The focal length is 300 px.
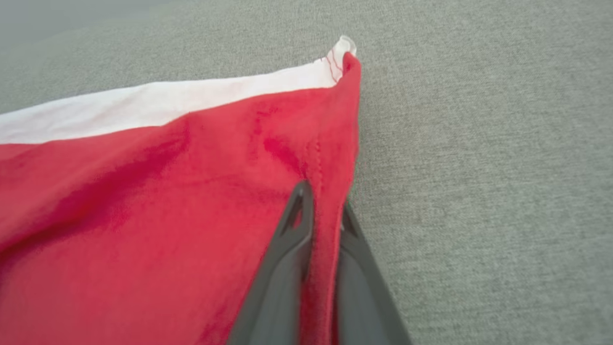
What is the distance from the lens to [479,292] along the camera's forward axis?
4.31 inches

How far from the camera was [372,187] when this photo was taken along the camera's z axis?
0.136 meters

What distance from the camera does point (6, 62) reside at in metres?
0.296

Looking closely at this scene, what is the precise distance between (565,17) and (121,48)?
322 millimetres

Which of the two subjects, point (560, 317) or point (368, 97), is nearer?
point (560, 317)

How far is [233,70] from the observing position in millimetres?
198

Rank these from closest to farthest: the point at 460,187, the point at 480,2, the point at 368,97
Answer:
the point at 460,187 < the point at 368,97 < the point at 480,2

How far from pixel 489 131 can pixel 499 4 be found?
0.111 metres

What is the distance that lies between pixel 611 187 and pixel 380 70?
0.118 m

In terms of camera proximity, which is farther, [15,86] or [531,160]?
[15,86]

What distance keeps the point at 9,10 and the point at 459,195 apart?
2.789 feet

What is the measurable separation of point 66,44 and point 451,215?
1.183 feet

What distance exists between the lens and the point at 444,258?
117 mm

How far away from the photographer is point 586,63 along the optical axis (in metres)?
0.154

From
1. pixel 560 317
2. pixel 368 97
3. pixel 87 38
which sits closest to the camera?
pixel 560 317

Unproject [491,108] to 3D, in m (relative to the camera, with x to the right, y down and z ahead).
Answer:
(0.091, -0.031, 0.148)

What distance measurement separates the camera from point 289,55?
0.645 feet

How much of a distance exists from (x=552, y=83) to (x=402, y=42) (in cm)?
8.2

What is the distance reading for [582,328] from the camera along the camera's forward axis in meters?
0.099

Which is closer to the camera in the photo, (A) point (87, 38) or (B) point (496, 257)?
(B) point (496, 257)

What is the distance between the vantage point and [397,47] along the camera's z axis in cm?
18.3

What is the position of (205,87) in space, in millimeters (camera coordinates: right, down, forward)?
(-59, -49, 175)

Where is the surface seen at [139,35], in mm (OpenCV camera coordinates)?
(-146, -119, 258)
